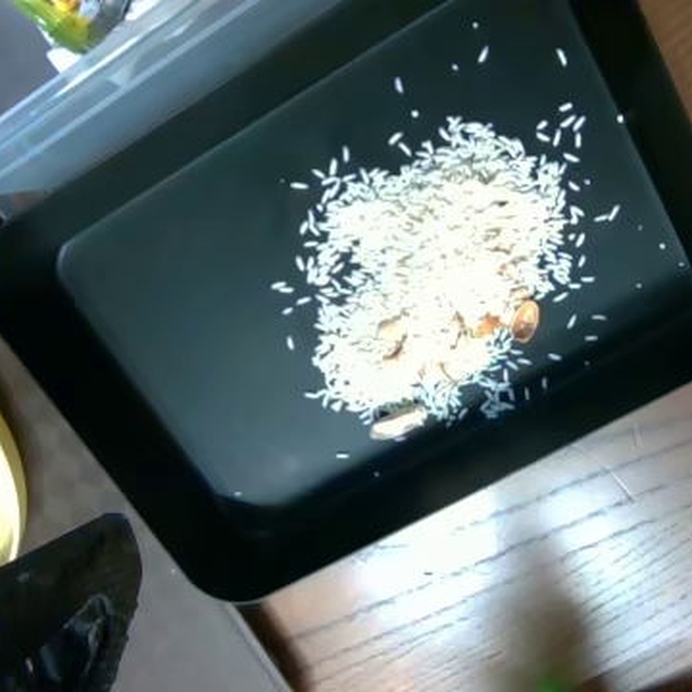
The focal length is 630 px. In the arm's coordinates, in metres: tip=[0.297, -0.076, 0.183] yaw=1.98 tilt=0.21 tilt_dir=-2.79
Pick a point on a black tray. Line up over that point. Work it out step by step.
Black tray: pixel (125, 275)
Spot straight below the gripper: (435, 328)
Error right in the image ~ -0.139 m
Error up in the image ~ 0.022 m
Image right, in the arm's axes = (cos(yaw), sin(yaw)) = (cos(1.98), sin(1.98)) = (-0.398, 0.917)
Image up, in the arm's axes = (-sin(yaw), cos(yaw)) = (-0.917, -0.398)
Move = error right * image right + error up * image up = -0.139 * (-0.398, 0.917) + 0.022 * (-0.917, -0.398) = (0.035, -0.136) m
Target = tip + move = (0.297, -0.076) + (0.035, -0.136) = (0.332, -0.212) m
Length of the move = sqrt(0.035**2 + (-0.136)**2) = 0.140 m
Lined up to begin with (within 0.02 m)? 0.140 >= 0.02, so no
